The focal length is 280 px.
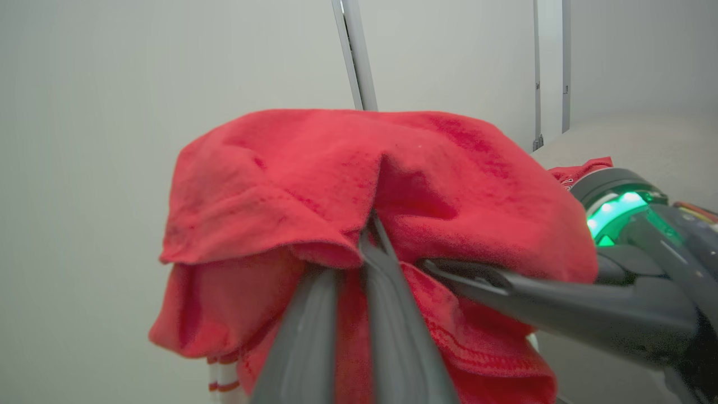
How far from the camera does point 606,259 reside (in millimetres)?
101

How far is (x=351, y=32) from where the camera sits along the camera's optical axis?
2.220 feet

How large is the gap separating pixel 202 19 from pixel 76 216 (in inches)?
15.99

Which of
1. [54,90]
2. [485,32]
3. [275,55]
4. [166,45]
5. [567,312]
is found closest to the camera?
[567,312]

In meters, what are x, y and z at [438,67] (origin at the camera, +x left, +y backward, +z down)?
(-0.258, -0.876, -0.407)

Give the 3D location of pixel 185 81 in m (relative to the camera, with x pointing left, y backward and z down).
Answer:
(0.318, -0.494, -0.205)

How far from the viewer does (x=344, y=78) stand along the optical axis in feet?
2.255

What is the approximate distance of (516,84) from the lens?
1.181m

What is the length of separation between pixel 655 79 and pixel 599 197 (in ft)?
4.201

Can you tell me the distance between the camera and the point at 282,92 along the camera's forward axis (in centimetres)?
60.3

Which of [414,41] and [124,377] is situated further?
[414,41]

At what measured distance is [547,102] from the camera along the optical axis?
128.0cm

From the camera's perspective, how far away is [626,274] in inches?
3.77

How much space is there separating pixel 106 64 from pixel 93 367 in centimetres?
54.0

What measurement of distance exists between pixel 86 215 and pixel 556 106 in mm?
1650

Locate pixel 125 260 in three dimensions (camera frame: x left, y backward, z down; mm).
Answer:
(424, -484, 122)

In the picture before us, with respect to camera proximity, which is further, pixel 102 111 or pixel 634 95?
pixel 634 95

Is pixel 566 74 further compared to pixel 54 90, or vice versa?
pixel 566 74

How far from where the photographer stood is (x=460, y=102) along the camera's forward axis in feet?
3.195

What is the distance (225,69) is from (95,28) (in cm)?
19.9

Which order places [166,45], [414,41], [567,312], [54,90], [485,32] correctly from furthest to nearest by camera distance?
[485,32], [414,41], [166,45], [54,90], [567,312]

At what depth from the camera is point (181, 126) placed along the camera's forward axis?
502 mm

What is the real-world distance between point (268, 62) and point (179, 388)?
72.9 centimetres
